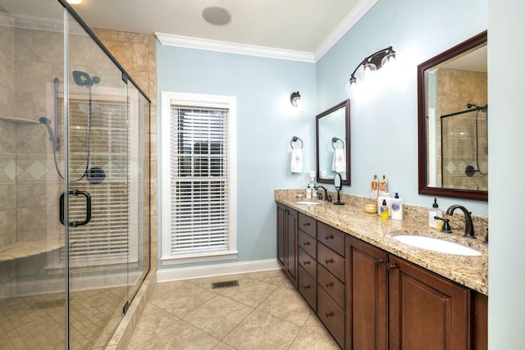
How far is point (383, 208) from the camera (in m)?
1.727
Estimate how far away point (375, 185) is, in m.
1.982
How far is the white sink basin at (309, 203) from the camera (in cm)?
264.3
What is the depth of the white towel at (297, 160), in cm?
288.3
